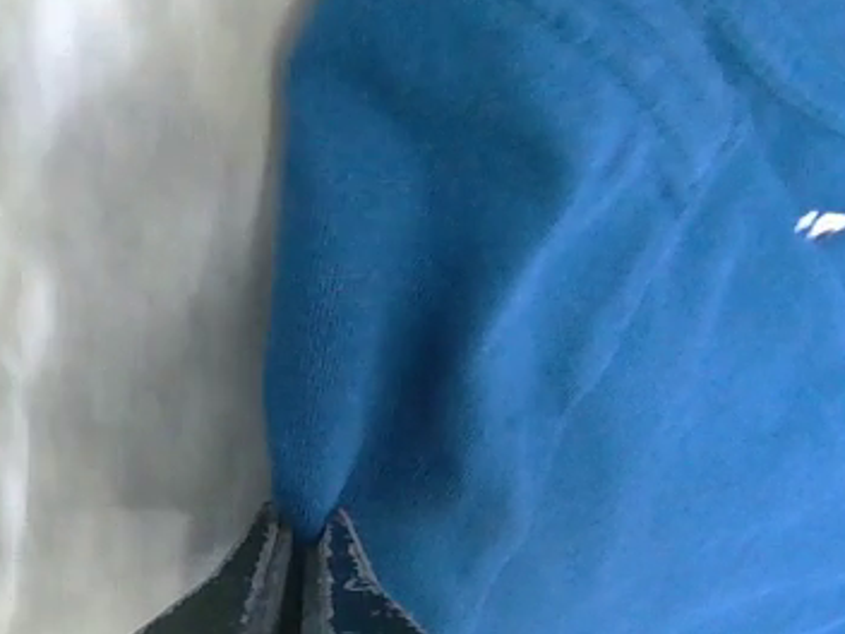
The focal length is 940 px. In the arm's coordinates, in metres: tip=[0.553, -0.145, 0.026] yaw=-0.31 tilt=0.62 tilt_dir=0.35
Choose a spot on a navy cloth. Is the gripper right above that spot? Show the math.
Navy cloth: at (666, 450)
Where the gripper would land: (288, 503)
Offset right in the image ≈ 0.085 m
Offset up in the image ≈ -0.013 m (measured in the arm's xy plane; from this camera angle, the point appears above the landing spot)
Image right, in the arm's axes = (cos(yaw), sin(yaw)) = (cos(-0.31), sin(-0.31)) = (0.952, -0.305)
Image up, in the arm's axes = (-sin(yaw), cos(yaw)) = (0.305, 0.952)
Move = offset right × image right + offset up × image up = 0.085 × (0.952, -0.305) + (-0.013) × (0.305, 0.952) = (0.077, -0.038) m
Target = tip + move = (0.553, -0.145) + (0.077, -0.038) = (0.630, -0.183) m
Distance to move = √(0.077² + (-0.038)²) = 0.086 m
Lined up (within 0.02 m)? 0.086 ≥ 0.02, so no
